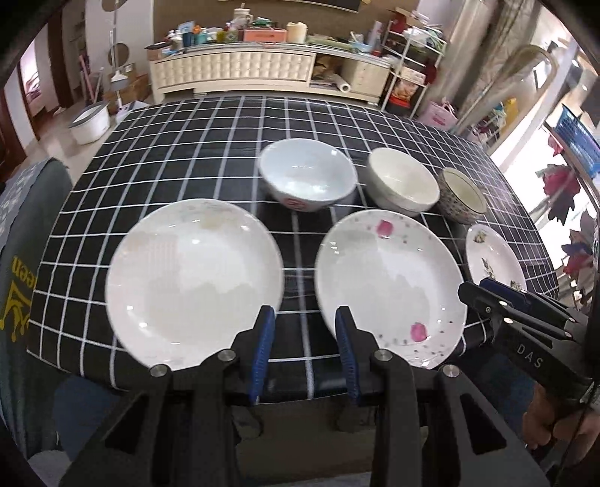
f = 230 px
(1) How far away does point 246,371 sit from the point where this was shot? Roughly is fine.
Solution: Approximately 7 cm.
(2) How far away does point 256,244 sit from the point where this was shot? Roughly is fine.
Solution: Approximately 22 cm.
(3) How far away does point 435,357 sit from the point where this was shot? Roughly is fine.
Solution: Approximately 18 cm.
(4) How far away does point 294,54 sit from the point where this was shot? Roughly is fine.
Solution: Approximately 108 cm.
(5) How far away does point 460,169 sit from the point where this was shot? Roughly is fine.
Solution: Approximately 43 cm.
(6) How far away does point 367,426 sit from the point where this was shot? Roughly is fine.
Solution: Approximately 40 cm.
